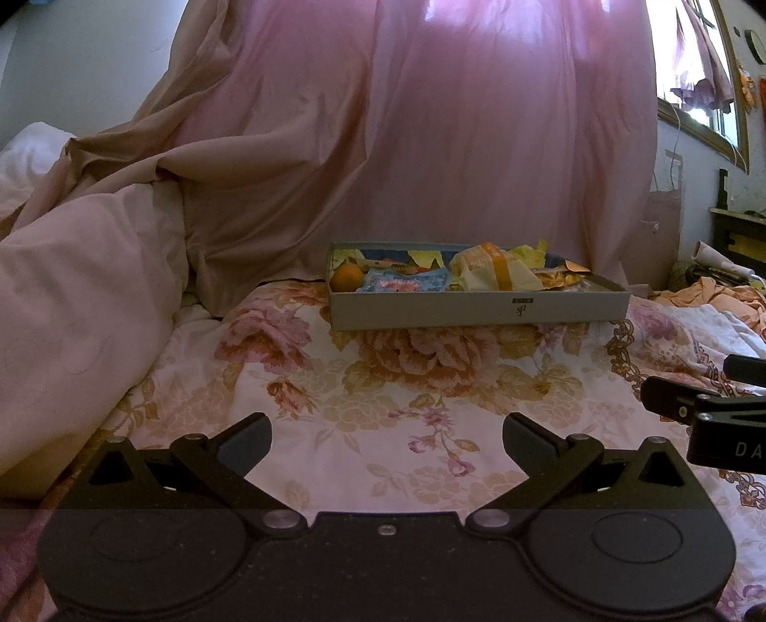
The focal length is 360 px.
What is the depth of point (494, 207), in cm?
61.4
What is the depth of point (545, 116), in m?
0.56
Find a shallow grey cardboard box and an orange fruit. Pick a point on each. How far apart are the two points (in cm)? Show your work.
Shallow grey cardboard box: at (479, 311), depth ~ 32.7 cm
Orange fruit: at (348, 278), depth ~ 35.0 cm
Offset across the image ~ 12.8 cm
Depth offset = 35.0 - 32.7 = 2.3 cm
Distance = sqrt(offset across the image**2 + depth offset**2) = sqrt(12.8**2 + 2.3**2) = 13.0 cm
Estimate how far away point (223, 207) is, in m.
0.42
